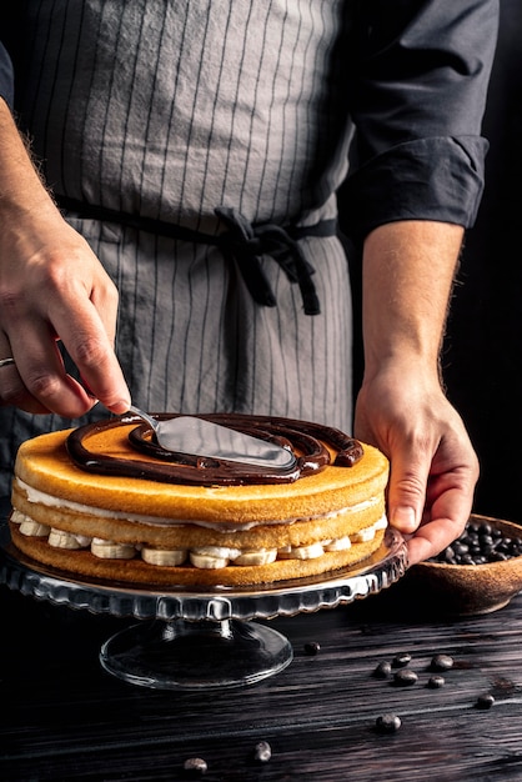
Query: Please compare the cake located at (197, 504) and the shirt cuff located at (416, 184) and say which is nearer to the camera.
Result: cake
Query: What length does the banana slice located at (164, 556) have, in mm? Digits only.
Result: 28
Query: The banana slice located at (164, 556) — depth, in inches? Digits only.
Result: 38.5
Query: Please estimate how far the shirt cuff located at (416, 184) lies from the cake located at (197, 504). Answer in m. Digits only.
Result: 0.493
